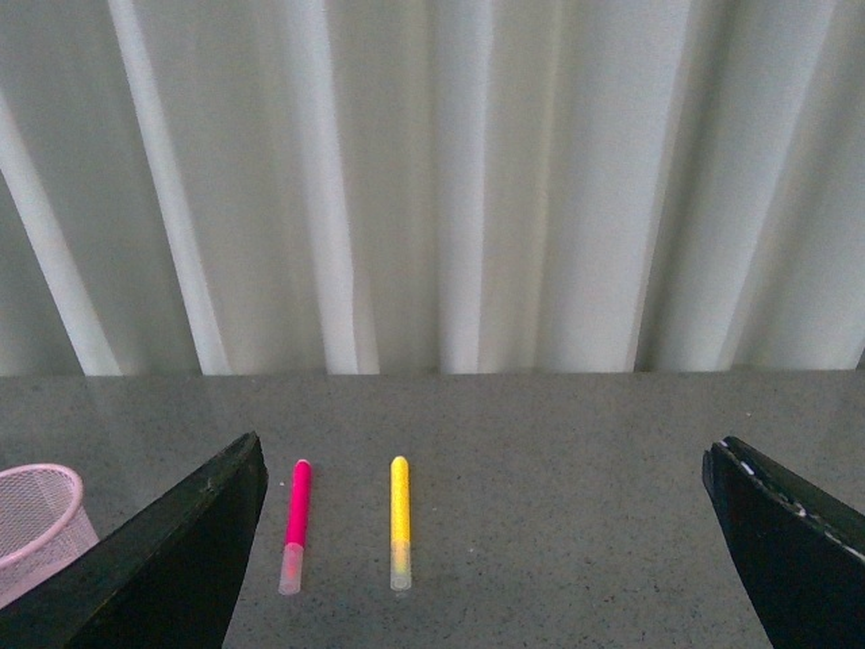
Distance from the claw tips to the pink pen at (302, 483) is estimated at 0.412 m.
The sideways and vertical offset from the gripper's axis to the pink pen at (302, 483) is 0.125 m to the left and 0.286 m down.
